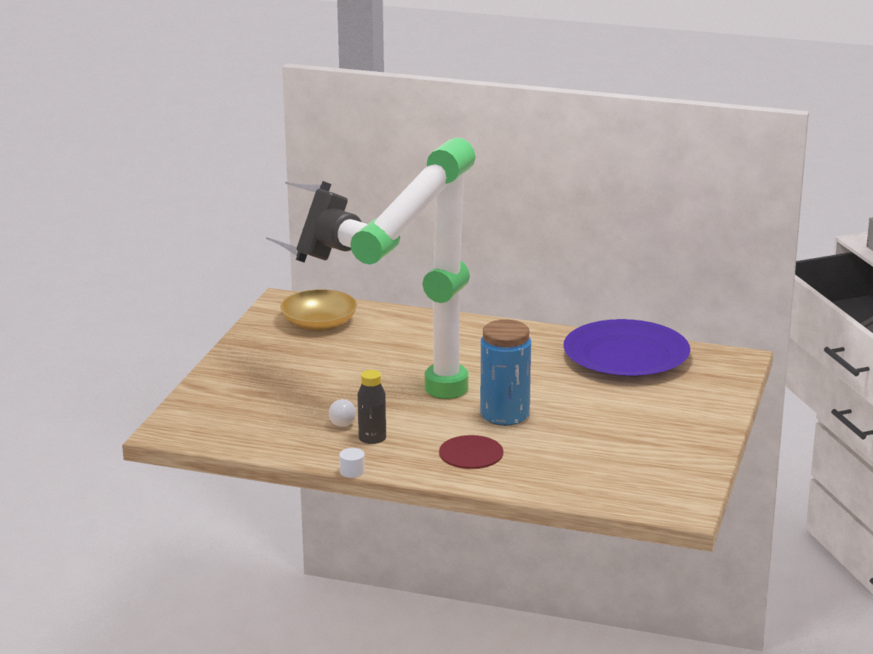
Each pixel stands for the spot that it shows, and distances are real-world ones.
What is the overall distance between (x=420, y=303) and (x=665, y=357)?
0.56 m

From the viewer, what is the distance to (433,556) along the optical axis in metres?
3.73

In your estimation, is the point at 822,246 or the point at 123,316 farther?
the point at 822,246

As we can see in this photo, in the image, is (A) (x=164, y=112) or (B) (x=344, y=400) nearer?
(B) (x=344, y=400)

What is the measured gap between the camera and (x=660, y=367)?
3098 mm

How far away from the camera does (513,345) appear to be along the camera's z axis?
287.7 centimetres

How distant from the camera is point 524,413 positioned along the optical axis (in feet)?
9.64

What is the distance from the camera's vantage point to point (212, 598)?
377.1cm

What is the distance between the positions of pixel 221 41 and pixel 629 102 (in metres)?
4.17

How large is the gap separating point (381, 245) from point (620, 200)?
2.070 feet

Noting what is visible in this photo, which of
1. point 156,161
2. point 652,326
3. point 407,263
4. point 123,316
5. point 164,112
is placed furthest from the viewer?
point 164,112

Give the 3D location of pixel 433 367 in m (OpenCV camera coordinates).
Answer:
(-0.004, 0.065, 3.028)

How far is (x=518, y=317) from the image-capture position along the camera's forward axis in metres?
3.45

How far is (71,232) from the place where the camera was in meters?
5.48

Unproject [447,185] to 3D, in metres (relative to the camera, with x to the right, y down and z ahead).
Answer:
(0.017, -0.216, 2.869)

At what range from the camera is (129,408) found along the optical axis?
4498 mm

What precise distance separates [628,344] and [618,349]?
0.03 metres
